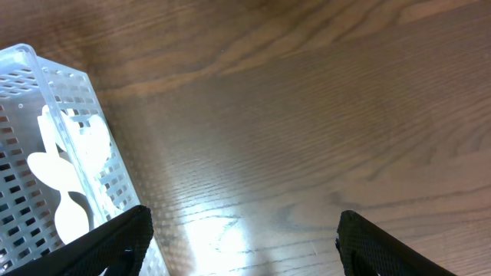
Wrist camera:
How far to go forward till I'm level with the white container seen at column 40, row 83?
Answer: 14.5cm.
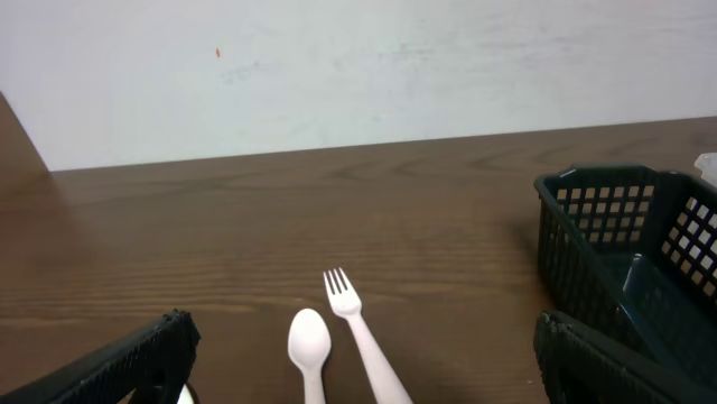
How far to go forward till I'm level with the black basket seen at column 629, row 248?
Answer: 20.9cm.
